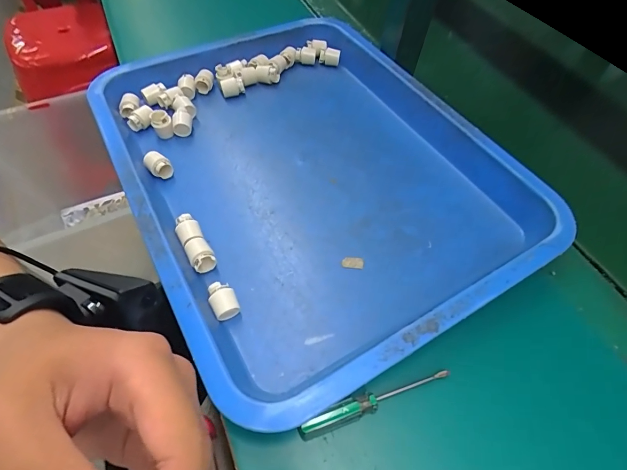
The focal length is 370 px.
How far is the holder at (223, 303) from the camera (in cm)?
29.6
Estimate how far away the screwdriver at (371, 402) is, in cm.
26.3
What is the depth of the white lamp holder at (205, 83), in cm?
45.9
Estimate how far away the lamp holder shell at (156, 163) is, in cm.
37.6
